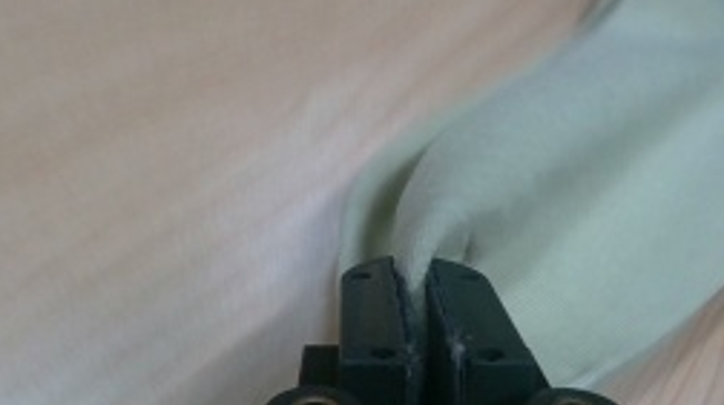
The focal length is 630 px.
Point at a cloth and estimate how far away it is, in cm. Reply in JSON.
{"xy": [607, 185], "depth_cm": 14.6}
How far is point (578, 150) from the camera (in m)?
0.147
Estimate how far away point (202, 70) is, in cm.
15.7
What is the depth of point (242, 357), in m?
0.124
